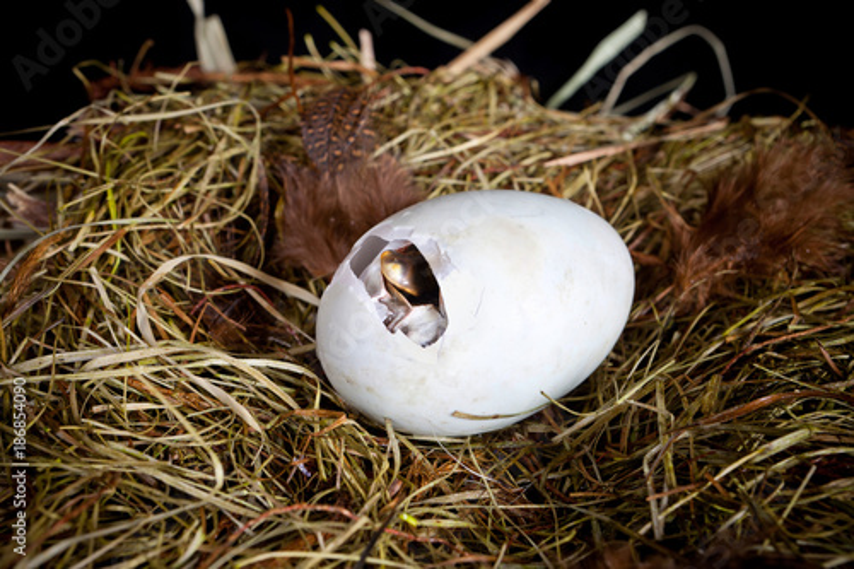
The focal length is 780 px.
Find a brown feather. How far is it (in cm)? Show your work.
Location: (335, 185)
Edge pixels: (308, 270), (366, 91)
Apparent size = sqrt((366 - 308)^2 + (270 - 91)^2) = 188 px
Actual size ≈ 4.0 cm
Distance = focal length * actual size / apparent size = 780 * 4.0 / 188 = 16.6 cm
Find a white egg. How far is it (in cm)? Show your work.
Location: (472, 310)
Edge pixels: (321, 361), (629, 258)
Apparent size = sqrt((629 - 321)^2 + (361 - 258)^2) = 325 px
Actual size ≈ 5.8 cm
Distance = focal length * actual size / apparent size = 780 * 5.8 / 325 = 13.9 cm
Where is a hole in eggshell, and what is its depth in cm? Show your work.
Location: (402, 287)
Edge pixels: (368, 238), (436, 340)
Apparent size = sqrt((436 - 368)^2 + (340 - 238)^2) = 123 px
Actual size ≈ 2.3 cm
Distance = focal length * actual size / apparent size = 780 * 2.3 / 123 = 14.6 cm
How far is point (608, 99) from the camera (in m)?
0.234
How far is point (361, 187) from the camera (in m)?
0.166
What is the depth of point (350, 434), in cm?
15.0
